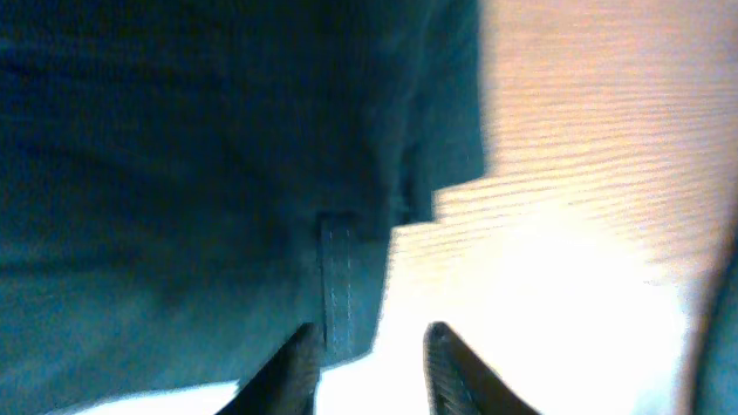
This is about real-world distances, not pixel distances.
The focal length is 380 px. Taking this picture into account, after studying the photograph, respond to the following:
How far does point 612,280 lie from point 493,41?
0.175 m

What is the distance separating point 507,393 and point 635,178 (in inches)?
8.76

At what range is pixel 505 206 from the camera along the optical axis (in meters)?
0.191

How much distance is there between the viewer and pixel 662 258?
0.851 ft

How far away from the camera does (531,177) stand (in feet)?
0.635

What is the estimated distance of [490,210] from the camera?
18.8 cm

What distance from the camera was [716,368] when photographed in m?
0.315

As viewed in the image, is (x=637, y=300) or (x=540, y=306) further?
(x=637, y=300)

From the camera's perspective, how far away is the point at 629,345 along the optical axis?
0.271 metres

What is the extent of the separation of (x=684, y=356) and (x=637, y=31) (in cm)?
26.9

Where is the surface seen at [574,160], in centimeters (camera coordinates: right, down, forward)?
(11.1, -2.6, 20.3)

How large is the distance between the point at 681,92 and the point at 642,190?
0.062 m

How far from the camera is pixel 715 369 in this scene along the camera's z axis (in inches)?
12.41

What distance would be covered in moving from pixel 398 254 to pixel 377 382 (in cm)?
6.6

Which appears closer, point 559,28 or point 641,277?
point 559,28

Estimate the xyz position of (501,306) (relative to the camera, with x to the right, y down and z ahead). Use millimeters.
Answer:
(73, 54, 208)

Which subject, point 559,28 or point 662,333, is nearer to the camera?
point 559,28

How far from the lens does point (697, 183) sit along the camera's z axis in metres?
0.254

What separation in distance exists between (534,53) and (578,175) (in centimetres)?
7.3

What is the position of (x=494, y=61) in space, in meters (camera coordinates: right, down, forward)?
(0.057, -0.066, 0.170)

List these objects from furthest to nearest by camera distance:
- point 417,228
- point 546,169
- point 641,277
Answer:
1. point 641,277
2. point 546,169
3. point 417,228

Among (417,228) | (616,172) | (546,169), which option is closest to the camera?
(417,228)

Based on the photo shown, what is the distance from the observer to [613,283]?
0.243 m
